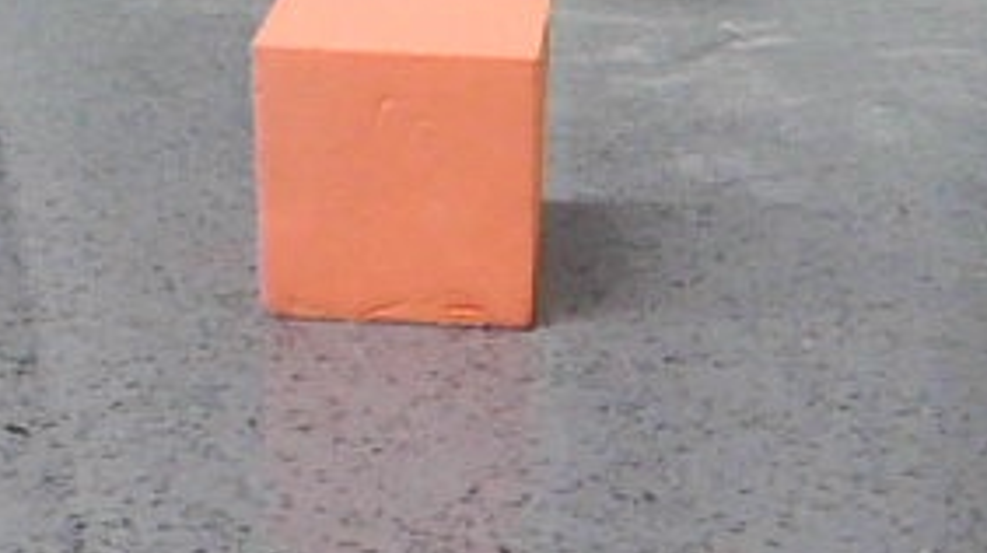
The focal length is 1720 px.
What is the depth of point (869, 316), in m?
0.384
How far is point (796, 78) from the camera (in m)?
0.544
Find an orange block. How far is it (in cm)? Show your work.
Location: (397, 85)
Edge pixels: (257, 143), (540, 153)
Size in the image = sqrt((540 - 257)^2 + (153 - 143)^2) = 283 px
Physical size: about 5.9 cm
Depth = focal length * physical size / size in the image = 1720 * 5.9 / 283 = 35.9 cm
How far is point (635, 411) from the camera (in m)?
0.341
